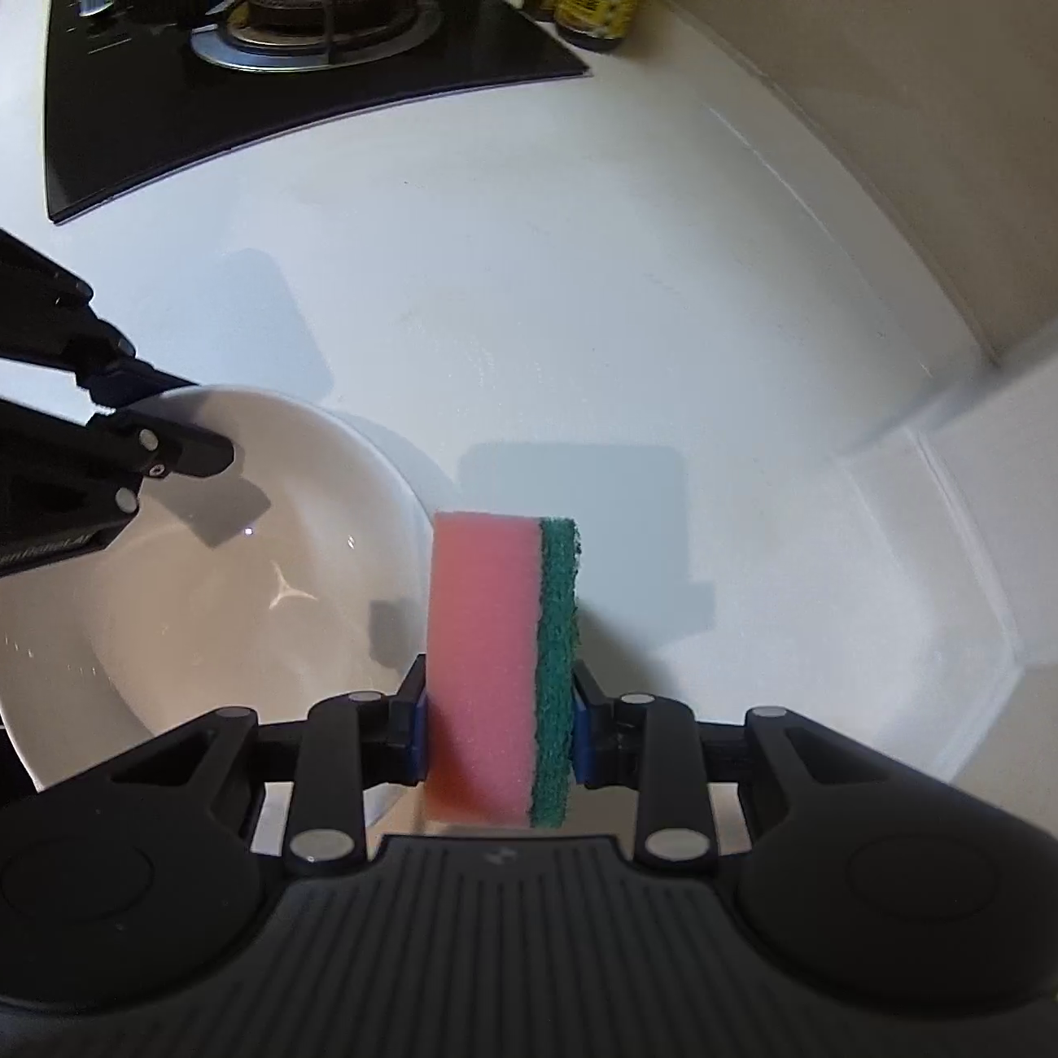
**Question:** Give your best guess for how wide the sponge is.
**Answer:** Roughly 2.8 cm.

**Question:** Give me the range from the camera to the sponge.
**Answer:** Roughly 11.6 cm.

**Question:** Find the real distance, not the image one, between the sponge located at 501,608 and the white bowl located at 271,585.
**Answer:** Roughly 15.3 cm.

